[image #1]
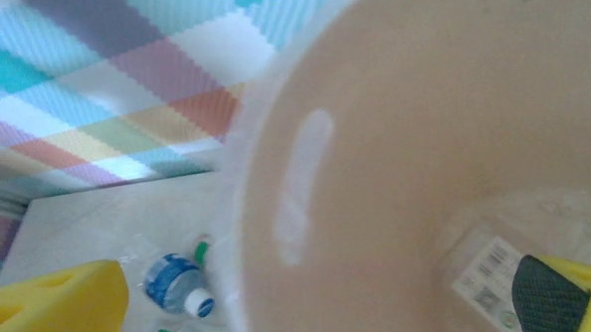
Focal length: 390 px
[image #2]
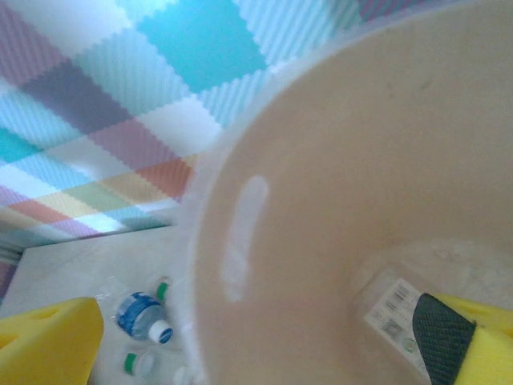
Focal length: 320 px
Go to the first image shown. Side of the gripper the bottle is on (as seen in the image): left
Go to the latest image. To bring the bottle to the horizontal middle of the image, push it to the right.
